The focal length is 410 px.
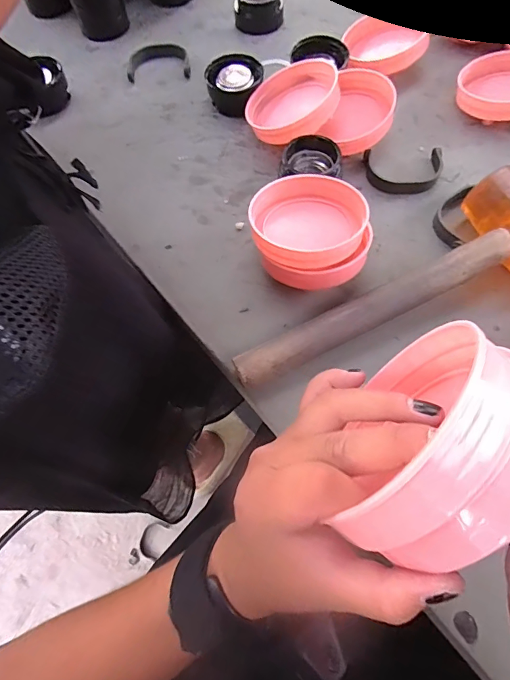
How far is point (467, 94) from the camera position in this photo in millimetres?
434

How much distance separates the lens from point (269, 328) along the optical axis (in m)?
0.35

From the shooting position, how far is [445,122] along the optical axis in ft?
1.43

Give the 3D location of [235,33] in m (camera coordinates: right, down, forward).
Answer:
(-0.024, -0.377, 0.504)

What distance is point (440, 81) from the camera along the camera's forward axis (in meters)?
0.46

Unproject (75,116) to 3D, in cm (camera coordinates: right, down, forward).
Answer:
(-20.1, -24.9, 45.7)

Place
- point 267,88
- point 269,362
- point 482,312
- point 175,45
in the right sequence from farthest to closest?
point 175,45 > point 267,88 > point 482,312 > point 269,362

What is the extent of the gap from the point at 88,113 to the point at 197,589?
485mm

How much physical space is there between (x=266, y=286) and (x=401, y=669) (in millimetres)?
375

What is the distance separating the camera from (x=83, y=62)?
0.50 metres

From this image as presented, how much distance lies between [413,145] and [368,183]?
0.07 meters

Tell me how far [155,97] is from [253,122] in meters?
0.13

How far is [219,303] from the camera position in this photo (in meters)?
0.36

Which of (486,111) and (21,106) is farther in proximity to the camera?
(486,111)

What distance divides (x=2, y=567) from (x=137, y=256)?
35.87 inches

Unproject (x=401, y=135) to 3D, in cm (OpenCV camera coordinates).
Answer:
(15.4, -21.5, 43.0)

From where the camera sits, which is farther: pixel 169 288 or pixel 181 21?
pixel 181 21

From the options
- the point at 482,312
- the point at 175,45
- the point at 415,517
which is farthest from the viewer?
the point at 175,45

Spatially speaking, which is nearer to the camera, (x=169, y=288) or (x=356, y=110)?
(x=169, y=288)

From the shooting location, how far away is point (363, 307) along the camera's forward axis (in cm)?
32.0

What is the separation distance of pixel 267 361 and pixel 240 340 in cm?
5.0

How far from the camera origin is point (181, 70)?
47.5 cm

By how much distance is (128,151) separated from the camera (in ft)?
1.44
